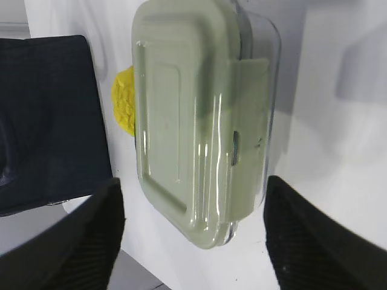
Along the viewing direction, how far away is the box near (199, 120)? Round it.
15 cm
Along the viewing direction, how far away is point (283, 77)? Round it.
18 cm
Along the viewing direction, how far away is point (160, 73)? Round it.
17 cm
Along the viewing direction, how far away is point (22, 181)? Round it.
38 cm
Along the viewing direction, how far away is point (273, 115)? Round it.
19 cm
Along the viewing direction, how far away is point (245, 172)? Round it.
16 cm
